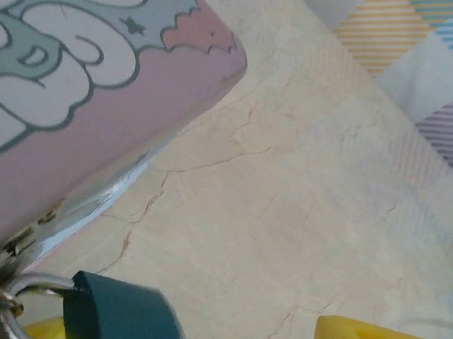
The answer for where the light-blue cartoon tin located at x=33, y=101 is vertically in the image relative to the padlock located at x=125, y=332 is up.
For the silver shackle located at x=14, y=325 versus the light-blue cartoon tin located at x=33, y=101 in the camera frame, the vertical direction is down.
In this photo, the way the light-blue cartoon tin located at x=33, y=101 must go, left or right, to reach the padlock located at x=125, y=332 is right.
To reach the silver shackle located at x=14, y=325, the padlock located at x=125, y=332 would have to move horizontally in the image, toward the left.
